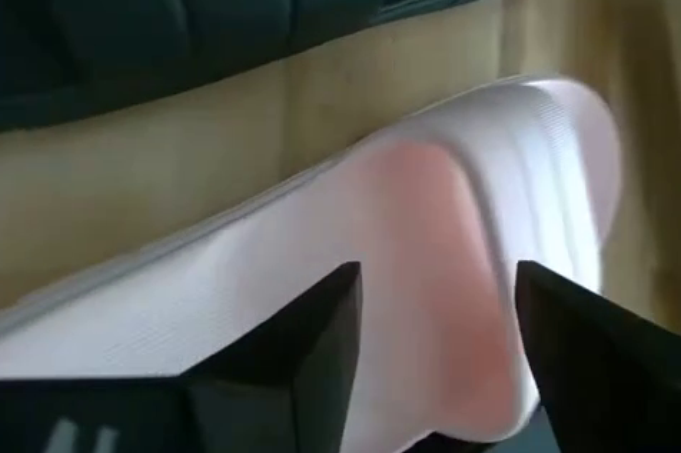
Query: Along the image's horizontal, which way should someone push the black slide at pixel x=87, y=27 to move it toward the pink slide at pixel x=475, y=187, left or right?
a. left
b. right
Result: b
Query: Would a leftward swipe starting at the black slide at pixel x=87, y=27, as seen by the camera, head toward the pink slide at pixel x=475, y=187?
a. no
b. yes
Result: a
